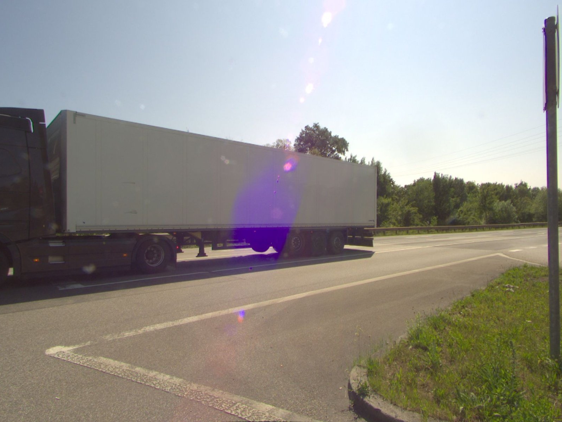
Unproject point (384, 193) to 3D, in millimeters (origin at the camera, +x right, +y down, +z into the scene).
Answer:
(17624, -2761, 59873)

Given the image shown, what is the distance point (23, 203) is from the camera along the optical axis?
7.33 metres

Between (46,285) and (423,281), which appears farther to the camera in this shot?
(423,281)

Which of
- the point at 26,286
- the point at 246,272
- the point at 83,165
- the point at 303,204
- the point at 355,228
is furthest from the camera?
the point at 355,228

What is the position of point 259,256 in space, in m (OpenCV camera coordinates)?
(-0.92, 1.82, 14.32)

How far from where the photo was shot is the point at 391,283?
27.2 feet

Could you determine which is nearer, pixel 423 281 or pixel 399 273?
pixel 423 281

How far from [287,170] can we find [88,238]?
7.11m

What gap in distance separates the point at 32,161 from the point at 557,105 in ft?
29.9

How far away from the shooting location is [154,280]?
838cm

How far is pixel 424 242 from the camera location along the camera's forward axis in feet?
79.8

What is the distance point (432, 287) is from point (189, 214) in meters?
6.75

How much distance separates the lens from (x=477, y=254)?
15.5 meters

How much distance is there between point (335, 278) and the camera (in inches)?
351

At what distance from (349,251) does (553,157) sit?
1363 cm

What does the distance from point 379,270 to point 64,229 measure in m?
8.53

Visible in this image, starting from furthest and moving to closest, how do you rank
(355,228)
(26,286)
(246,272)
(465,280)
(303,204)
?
(355,228) → (303,204) → (246,272) → (465,280) → (26,286)

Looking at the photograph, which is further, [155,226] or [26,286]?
[155,226]

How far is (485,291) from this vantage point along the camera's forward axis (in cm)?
676

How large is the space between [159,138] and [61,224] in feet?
10.9

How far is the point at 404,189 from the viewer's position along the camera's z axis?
236 feet

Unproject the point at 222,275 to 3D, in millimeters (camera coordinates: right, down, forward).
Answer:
(-1584, 1684, 9212)

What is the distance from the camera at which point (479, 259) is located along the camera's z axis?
13.6m
